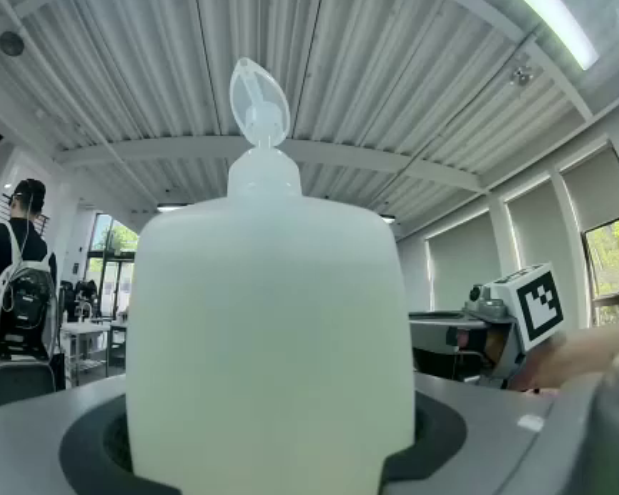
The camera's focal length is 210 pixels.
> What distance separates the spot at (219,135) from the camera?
Roughly 1957 millimetres
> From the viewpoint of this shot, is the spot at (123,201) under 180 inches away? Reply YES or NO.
YES
